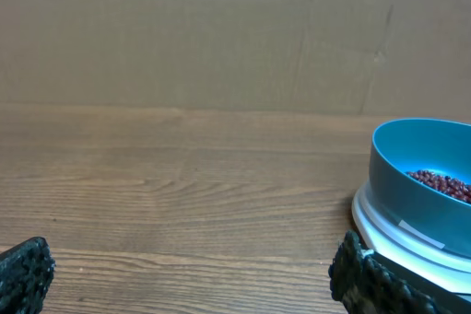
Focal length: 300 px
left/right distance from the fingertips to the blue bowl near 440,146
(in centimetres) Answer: right: 27.9 centimetres
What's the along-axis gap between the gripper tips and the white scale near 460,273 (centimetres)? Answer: approximately 11.3 centimetres
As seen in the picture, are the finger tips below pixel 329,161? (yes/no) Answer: yes
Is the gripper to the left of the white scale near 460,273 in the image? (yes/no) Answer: yes
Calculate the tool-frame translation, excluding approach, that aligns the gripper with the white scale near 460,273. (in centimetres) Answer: right: 22.7 centimetres / down: 13.8 centimetres
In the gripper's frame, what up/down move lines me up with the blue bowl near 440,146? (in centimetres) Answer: down: 7.6 centimetres
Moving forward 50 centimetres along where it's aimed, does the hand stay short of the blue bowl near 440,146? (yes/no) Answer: no
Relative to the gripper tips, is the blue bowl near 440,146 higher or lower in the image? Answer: higher
